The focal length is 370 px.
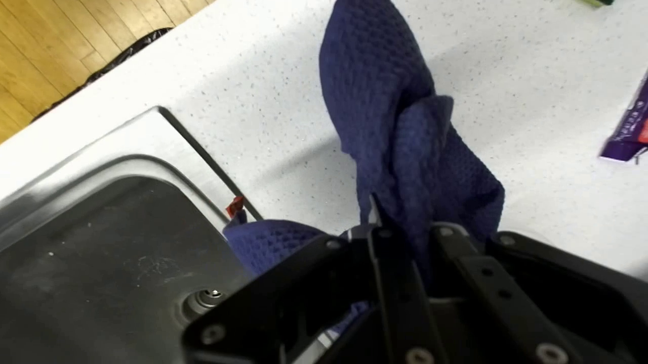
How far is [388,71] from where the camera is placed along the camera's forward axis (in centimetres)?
13.0

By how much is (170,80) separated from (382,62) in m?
0.268

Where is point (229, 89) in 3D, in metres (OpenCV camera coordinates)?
(-0.091, -0.087, 0.348)

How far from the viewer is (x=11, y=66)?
3.553ft

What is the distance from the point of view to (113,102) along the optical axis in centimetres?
34.2

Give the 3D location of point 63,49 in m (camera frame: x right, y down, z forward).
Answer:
(-0.760, -0.386, 1.076)

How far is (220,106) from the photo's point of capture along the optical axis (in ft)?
1.164

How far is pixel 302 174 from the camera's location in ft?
1.311

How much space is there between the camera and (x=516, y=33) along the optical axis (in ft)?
1.187

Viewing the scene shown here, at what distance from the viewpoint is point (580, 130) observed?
1.395ft

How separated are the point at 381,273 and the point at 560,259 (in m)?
0.057

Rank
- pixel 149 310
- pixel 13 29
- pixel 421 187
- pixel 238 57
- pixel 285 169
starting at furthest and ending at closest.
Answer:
pixel 13 29, pixel 149 310, pixel 285 169, pixel 238 57, pixel 421 187

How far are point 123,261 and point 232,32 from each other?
292 millimetres

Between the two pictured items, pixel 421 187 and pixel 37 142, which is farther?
pixel 37 142

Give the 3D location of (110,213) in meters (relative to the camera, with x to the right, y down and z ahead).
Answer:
(-0.233, 0.033, 0.401)

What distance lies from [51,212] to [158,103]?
0.574ft

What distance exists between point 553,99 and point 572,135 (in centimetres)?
5.8

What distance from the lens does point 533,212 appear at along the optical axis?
47.2cm

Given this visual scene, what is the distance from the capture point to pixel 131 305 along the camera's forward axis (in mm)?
469

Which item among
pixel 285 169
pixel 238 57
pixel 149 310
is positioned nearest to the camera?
pixel 238 57

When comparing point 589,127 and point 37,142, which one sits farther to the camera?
point 589,127

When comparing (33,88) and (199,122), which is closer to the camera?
(199,122)

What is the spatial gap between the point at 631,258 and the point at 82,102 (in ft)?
2.341
